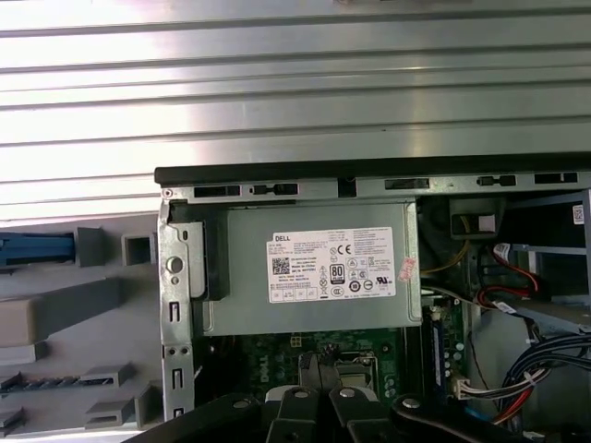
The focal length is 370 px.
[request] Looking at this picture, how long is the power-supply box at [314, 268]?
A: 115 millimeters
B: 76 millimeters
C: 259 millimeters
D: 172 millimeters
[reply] A
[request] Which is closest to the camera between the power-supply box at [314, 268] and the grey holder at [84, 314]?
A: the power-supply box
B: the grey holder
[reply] A
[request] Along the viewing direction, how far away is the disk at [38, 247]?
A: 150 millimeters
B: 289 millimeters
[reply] B
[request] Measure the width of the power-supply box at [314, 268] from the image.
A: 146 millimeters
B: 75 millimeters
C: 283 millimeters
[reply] B
